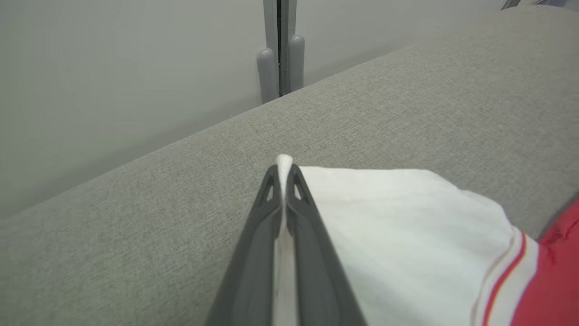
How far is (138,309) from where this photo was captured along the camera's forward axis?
116 mm

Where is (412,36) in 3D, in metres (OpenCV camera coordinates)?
(0.371, -0.413, 0.644)

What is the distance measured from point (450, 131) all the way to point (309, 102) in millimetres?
122

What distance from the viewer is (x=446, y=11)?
0.63 m

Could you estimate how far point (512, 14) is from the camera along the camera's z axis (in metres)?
0.30

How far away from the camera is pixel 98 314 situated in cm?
11.5

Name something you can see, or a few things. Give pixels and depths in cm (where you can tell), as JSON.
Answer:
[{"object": "white sleeve", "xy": [407, 235]}, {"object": "grey upright post", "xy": [280, 54], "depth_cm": 48.8}, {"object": "plain pale wall", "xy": [113, 68], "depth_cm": 32.6}]

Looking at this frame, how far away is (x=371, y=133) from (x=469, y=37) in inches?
9.03

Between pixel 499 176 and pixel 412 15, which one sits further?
pixel 412 15

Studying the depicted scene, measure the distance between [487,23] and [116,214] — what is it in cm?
48.4

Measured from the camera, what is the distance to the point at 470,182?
0.484 ft

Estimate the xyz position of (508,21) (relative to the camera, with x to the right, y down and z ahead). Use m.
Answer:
(0.308, -0.213, 0.285)

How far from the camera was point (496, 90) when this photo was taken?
0.20 meters

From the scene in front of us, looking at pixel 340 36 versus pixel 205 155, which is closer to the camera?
pixel 205 155

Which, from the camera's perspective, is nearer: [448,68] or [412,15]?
[448,68]

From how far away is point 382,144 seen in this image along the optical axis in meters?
0.17

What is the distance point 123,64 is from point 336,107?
35.3 cm

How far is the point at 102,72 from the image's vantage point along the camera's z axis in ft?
1.06
